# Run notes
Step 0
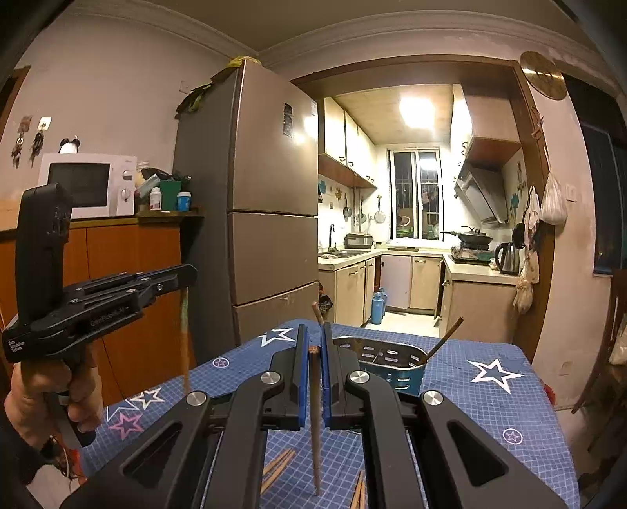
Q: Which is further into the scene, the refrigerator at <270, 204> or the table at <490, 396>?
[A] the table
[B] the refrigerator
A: B
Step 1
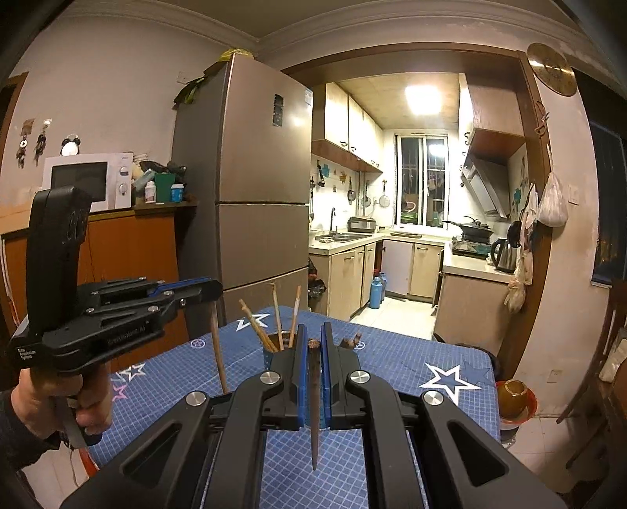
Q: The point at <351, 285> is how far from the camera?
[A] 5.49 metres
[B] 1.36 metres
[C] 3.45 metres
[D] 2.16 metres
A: D
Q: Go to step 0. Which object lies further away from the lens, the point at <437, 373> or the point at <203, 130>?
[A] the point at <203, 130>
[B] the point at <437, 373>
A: A
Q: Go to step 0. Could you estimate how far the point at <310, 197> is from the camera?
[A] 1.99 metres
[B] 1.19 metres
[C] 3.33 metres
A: B
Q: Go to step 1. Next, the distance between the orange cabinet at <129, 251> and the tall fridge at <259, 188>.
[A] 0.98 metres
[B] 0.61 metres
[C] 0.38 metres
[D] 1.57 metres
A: B
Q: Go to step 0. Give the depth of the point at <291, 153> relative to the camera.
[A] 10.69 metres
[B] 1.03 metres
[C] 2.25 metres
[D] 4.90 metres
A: B
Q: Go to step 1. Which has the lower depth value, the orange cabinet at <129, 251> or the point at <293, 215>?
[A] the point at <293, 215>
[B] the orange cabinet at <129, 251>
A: B
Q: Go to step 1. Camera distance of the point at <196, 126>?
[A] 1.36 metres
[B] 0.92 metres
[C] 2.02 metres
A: B
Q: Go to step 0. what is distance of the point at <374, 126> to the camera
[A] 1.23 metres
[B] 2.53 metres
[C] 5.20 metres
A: B
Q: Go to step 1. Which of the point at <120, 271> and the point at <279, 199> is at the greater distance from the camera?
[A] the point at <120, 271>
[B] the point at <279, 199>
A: B
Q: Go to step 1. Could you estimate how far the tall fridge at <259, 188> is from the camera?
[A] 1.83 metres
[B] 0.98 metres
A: B
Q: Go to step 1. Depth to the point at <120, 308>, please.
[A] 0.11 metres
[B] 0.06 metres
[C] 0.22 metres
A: A
